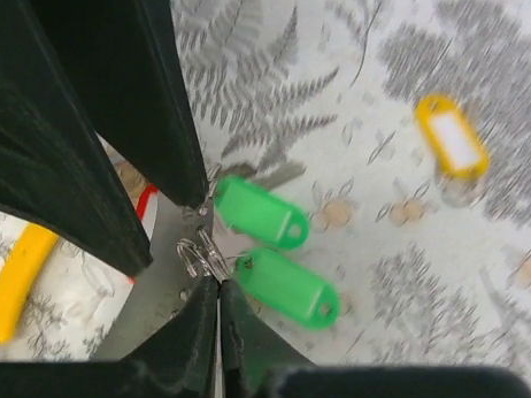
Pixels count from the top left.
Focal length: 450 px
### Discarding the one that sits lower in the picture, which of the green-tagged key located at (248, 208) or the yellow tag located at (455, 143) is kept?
The yellow tag.

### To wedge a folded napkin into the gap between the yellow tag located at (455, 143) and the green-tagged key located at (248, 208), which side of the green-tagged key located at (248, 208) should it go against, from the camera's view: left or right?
Right.

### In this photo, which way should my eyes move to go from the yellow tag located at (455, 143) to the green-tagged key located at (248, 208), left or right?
Left.

